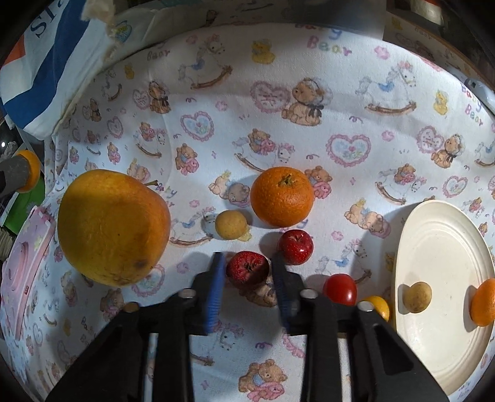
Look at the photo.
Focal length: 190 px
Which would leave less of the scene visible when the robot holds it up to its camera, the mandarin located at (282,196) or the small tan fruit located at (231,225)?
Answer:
the mandarin
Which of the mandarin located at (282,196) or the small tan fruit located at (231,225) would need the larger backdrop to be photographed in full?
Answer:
the mandarin
